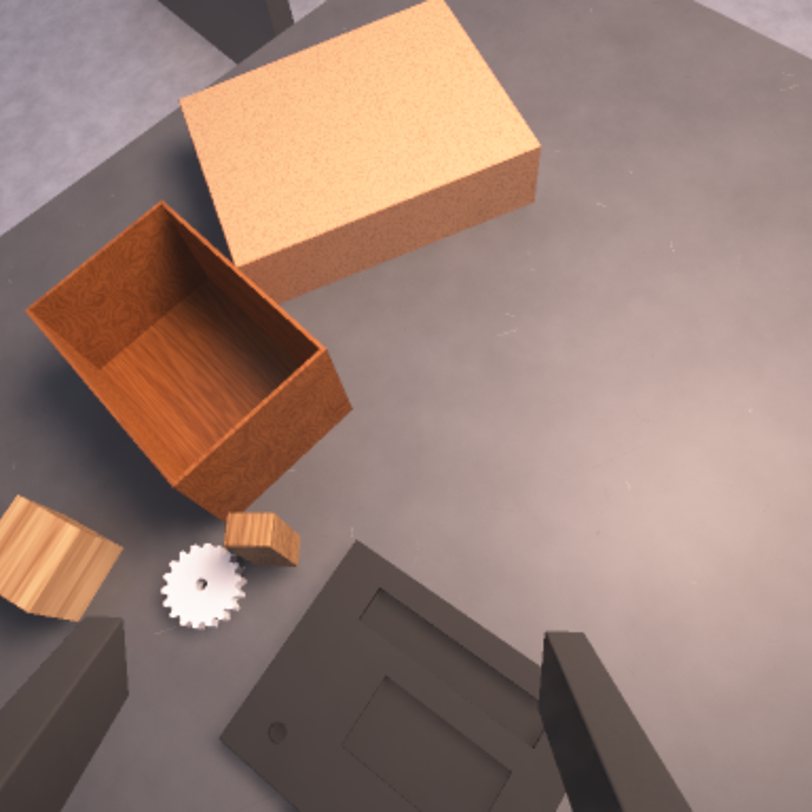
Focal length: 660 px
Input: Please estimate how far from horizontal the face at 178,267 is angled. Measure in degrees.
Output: 90
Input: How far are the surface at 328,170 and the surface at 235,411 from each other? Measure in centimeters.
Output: 17.9
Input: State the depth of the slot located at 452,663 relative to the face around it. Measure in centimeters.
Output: 0.6
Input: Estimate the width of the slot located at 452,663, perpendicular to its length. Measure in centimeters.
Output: 2.2
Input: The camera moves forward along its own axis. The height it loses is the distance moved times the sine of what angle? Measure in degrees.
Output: 66
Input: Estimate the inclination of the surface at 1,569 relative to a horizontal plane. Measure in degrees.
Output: 0
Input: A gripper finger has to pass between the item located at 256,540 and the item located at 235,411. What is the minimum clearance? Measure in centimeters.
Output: 2.1
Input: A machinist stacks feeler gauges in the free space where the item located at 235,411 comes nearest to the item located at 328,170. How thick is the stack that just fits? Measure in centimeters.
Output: 0.6
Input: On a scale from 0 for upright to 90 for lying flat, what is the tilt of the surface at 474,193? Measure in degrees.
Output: 0
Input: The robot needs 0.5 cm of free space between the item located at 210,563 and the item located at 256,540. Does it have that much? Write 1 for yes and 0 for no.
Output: 1
